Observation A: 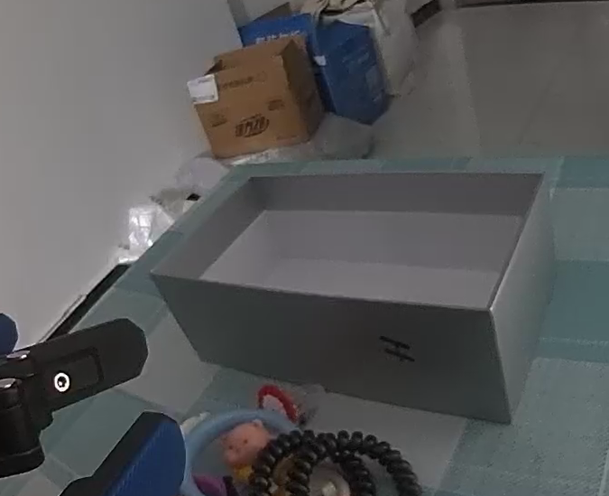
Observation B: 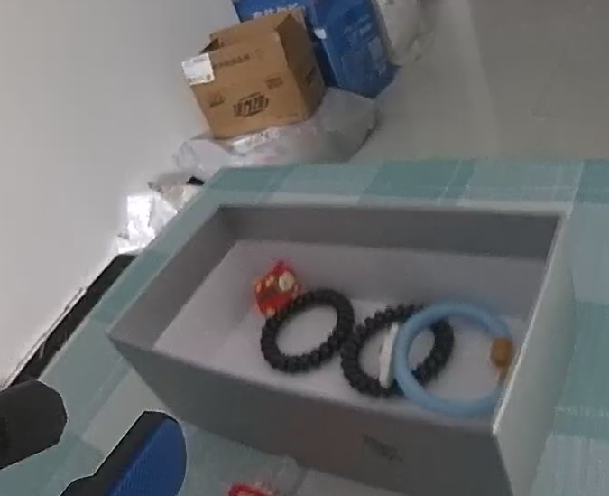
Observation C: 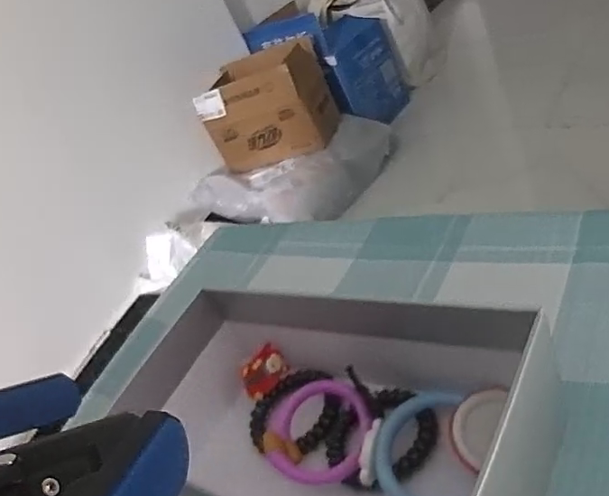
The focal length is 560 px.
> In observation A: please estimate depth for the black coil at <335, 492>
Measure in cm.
That's 20.6 cm.
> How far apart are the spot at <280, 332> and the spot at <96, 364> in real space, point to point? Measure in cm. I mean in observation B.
Best guess: 13.4 cm.
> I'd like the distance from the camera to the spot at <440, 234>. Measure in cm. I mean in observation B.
About 22.9 cm from the camera.
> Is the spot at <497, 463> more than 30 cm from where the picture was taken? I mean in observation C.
No
